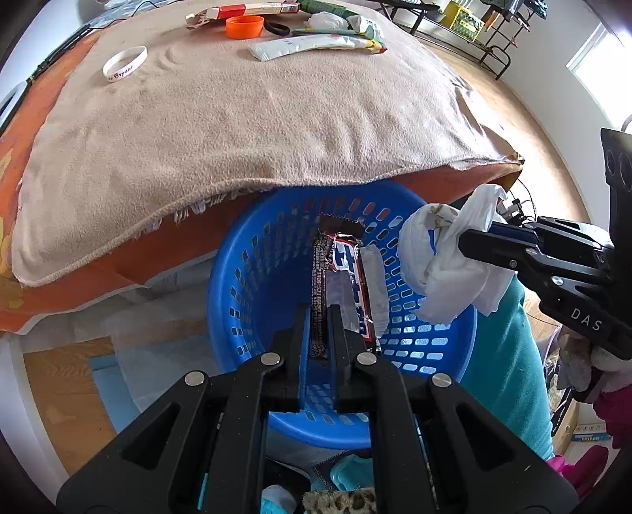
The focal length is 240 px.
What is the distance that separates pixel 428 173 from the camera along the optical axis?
224mm

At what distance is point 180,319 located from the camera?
359mm

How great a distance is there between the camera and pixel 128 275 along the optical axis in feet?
0.671

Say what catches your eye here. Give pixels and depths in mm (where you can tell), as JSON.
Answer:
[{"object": "long white wrapper", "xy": [311, 43], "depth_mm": 186}, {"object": "teal cloth", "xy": [510, 363], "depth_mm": 233}, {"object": "beige blanket", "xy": [237, 131], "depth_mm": 145}, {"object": "orange cap", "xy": [243, 27]}, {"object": "white wristband", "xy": [126, 62]}, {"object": "black hair tie", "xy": [277, 27]}]

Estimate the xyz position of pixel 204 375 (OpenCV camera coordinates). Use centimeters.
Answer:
(-3.7, 4.1, 6.6)

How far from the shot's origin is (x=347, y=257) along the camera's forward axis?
5.19 inches

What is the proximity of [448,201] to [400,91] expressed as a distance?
0.199m

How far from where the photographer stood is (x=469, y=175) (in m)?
0.255

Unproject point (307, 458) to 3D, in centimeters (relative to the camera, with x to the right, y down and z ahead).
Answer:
(-1.7, 37.8, 32.0)

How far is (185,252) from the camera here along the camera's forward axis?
23.3cm

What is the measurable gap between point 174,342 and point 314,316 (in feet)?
1.166

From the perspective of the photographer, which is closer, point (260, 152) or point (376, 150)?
point (260, 152)

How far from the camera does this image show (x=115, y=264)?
6.75 inches

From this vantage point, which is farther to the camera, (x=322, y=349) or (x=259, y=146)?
(x=259, y=146)

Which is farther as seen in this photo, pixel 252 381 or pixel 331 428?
pixel 331 428

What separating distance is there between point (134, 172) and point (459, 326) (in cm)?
30.7

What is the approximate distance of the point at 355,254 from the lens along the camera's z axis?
0.135 m

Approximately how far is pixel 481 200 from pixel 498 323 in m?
0.265
